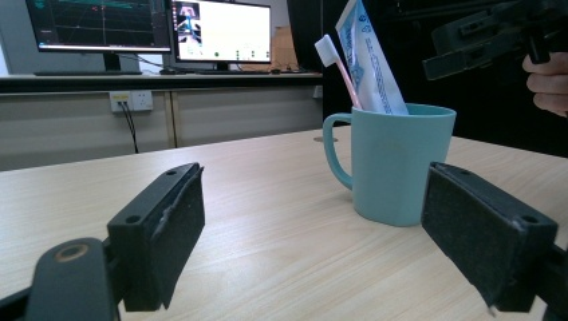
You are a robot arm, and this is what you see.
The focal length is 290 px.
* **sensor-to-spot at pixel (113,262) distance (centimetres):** 6
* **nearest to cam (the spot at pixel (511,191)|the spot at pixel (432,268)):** spot at pixel (432,268)
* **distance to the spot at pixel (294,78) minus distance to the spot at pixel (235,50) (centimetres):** -41
